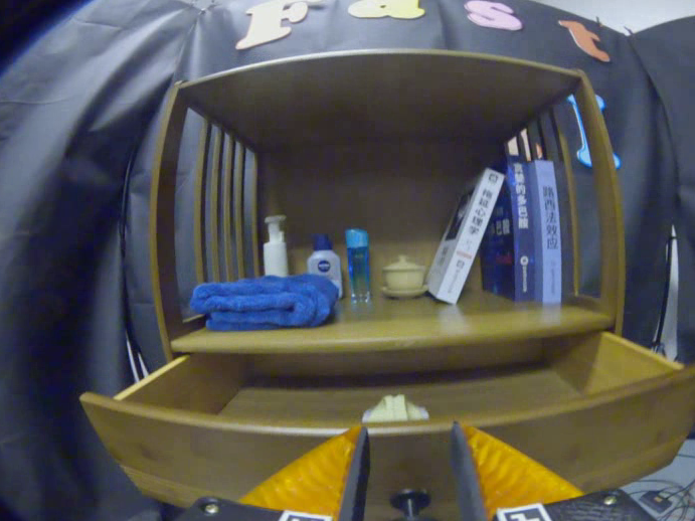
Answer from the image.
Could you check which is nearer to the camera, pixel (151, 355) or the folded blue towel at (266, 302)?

The folded blue towel at (266, 302).

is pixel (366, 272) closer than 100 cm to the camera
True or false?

True.

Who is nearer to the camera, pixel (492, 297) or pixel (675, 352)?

Pixel (492, 297).

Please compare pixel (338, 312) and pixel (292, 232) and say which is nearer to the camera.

Pixel (338, 312).

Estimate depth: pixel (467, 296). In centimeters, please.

55.0 cm.

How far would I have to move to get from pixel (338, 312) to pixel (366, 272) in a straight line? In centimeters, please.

13.2 cm.

